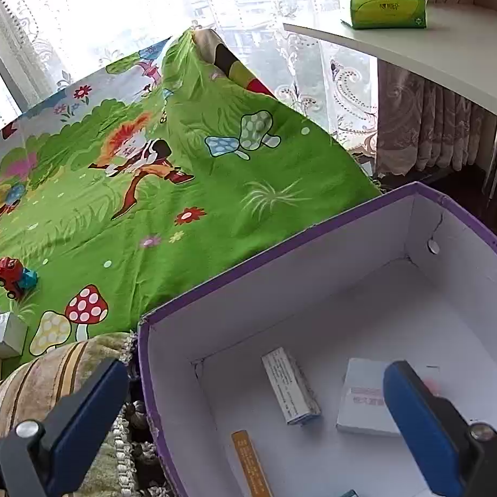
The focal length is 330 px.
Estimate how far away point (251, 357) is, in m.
0.34
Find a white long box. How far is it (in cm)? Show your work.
Pixel: (291, 387)
Edges: (273, 392), (304, 379)
Apparent size = sqrt((304 - 273)^2 + (392 - 379)^2) = 34 px
Actual size: about 3.1 cm
Distance from the camera = focal length * actual size / apparent size = 330 * 3.1 / 34 = 30.1 cm
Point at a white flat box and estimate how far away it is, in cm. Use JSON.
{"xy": [365, 403], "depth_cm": 26.0}
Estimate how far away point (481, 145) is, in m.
0.93
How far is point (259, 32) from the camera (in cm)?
63.0
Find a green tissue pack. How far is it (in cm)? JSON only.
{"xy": [384, 4], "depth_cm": 36.4}
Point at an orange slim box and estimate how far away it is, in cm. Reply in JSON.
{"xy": [253, 469], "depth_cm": 26.4}
